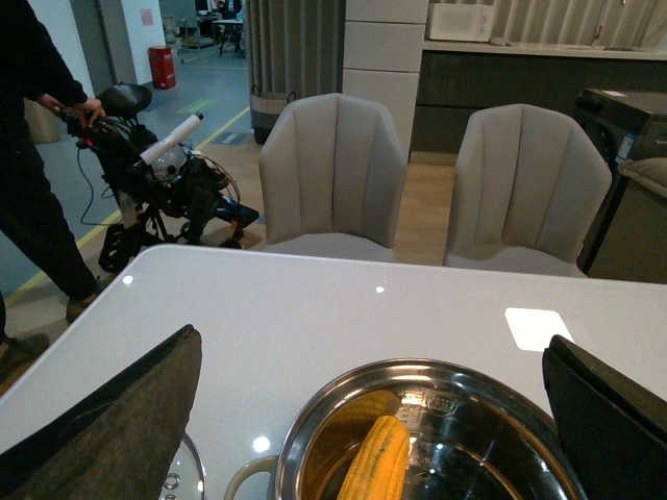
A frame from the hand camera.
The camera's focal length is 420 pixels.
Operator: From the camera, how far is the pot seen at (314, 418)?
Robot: About 13 inches.
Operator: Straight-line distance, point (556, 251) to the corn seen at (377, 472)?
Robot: About 49 inches.
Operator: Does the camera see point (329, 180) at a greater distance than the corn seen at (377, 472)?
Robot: Yep.
